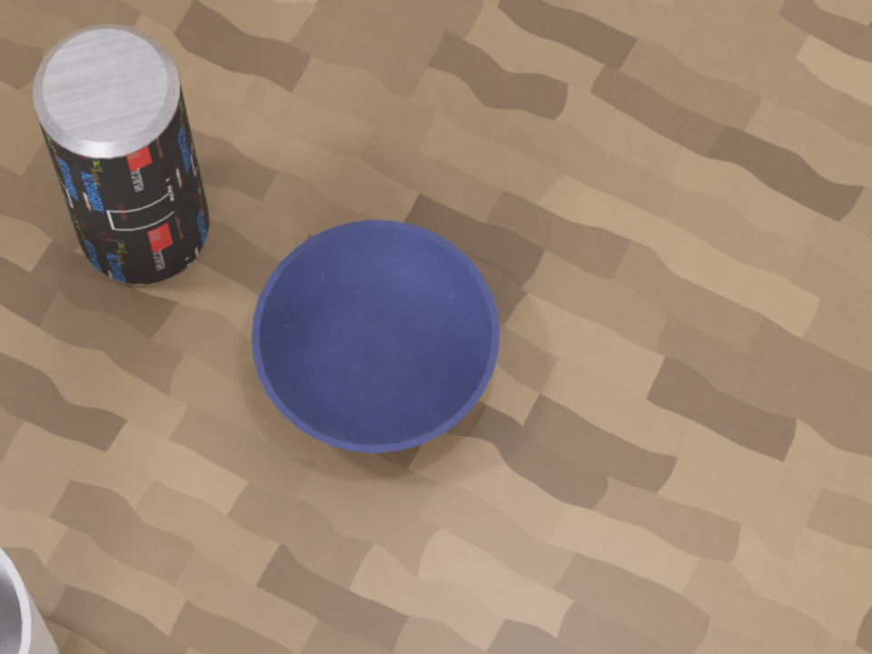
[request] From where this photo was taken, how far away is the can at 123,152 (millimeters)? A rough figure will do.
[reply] approx. 1071 millimeters
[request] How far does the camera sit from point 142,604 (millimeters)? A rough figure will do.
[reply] approx. 1147 millimeters
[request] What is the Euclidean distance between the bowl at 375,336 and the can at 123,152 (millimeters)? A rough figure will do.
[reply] approx. 155 millimeters
